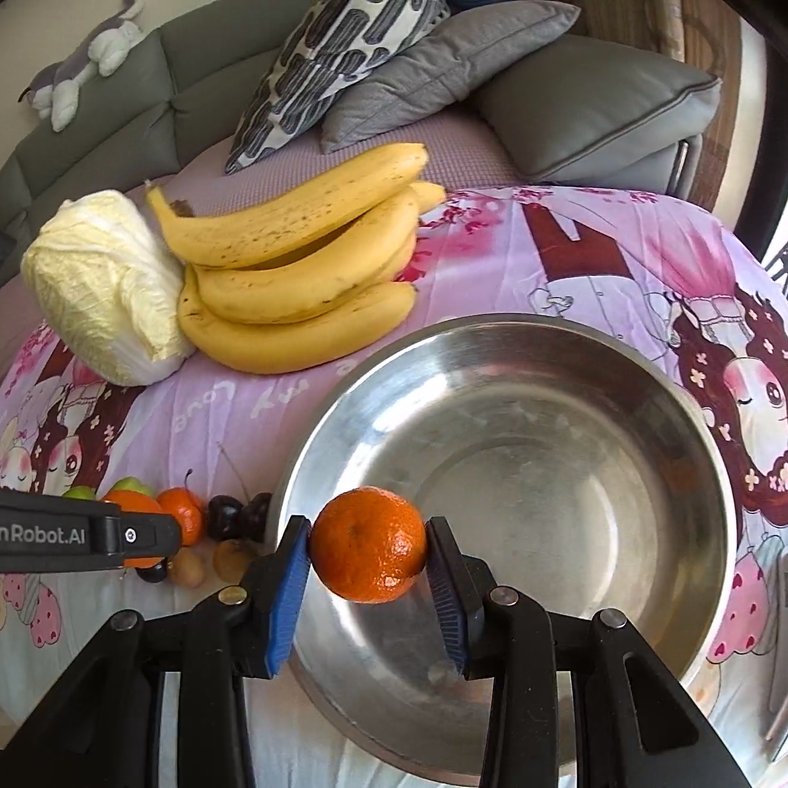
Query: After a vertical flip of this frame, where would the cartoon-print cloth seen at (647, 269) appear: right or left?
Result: right
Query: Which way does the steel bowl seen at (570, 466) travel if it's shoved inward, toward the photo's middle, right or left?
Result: left
